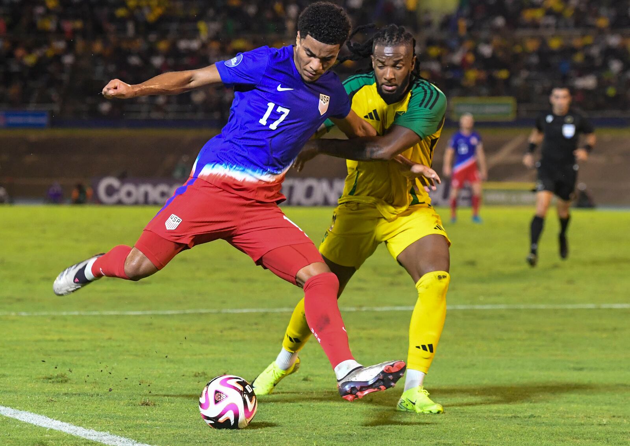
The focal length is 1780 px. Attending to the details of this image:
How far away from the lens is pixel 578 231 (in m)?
39.1

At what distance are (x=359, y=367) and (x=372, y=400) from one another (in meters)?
2.66

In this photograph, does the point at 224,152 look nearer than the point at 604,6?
Yes

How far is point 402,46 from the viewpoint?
10.2 m

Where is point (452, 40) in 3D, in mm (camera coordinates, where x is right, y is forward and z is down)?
(5207, 67625, -6918)

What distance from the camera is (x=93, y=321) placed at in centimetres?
1711

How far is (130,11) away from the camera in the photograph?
69.7m

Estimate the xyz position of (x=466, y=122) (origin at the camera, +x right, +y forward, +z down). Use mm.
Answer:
(3568, 42000, -2366)

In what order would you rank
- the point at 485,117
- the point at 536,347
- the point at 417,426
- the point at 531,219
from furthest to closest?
the point at 485,117 → the point at 531,219 → the point at 536,347 → the point at 417,426

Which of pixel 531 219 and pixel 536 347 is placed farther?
pixel 531 219

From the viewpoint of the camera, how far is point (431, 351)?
10328mm

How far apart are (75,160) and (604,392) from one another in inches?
2181

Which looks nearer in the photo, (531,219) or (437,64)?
(531,219)

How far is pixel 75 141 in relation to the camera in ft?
216

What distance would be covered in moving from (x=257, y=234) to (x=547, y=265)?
18829 mm

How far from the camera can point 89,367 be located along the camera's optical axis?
12352 mm

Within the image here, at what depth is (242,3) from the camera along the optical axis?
70187mm

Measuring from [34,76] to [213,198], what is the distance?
57961mm

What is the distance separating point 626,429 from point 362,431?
4.58 ft

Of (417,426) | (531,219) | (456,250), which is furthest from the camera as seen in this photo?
(531,219)

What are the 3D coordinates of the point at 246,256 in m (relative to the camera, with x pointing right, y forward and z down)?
(-1.16, 30.14, 0.56)

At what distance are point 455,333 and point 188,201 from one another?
746 cm

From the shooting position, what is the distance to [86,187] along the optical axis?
2485 inches
